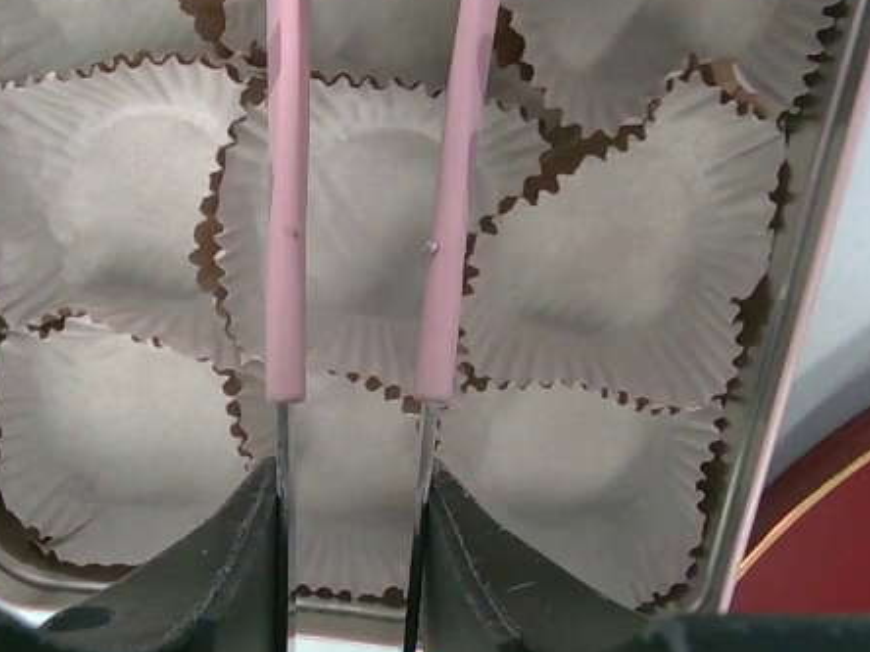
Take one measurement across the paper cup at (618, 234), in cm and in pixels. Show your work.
Physical size ≈ 5.7 cm
Edge pixels: (503, 217), (766, 257)
Apparent size = √((766 − 503)² + (257 − 217)²) = 266 px
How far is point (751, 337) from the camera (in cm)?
16.6
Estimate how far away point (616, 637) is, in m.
0.07
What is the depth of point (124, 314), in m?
0.19
